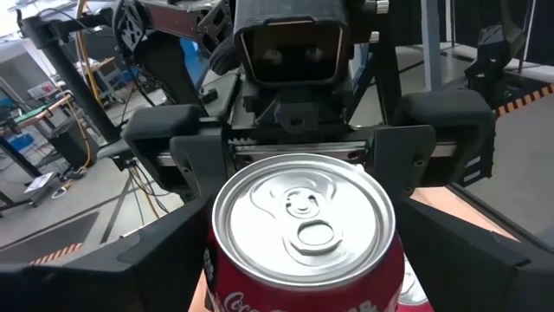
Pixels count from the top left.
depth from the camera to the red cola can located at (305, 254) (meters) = 0.075
